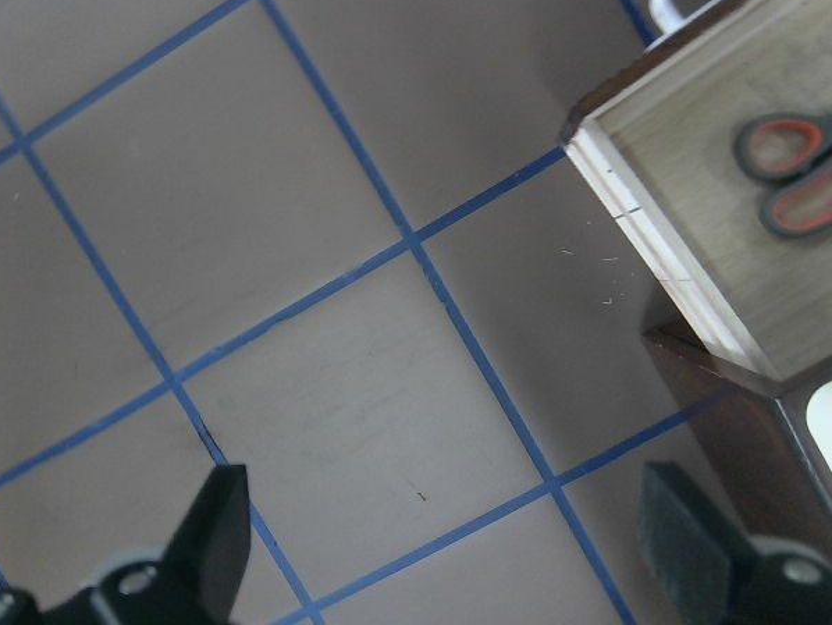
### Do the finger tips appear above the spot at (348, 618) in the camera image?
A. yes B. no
A

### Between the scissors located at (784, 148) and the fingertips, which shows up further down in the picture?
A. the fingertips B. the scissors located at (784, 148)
A

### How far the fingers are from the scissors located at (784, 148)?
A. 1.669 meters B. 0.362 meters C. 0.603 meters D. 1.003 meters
B

